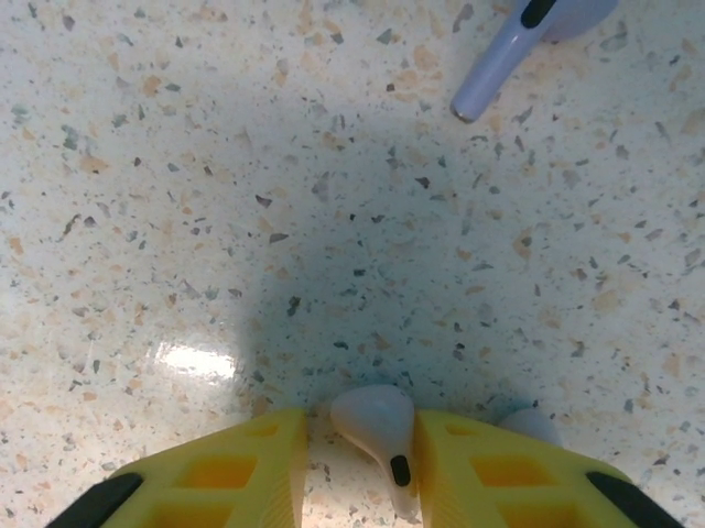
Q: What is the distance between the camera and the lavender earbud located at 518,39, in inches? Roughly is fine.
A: 3 in
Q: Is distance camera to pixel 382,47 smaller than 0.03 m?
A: no
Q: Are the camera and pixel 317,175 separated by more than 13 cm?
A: no
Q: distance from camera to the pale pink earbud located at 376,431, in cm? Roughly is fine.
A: 8 cm
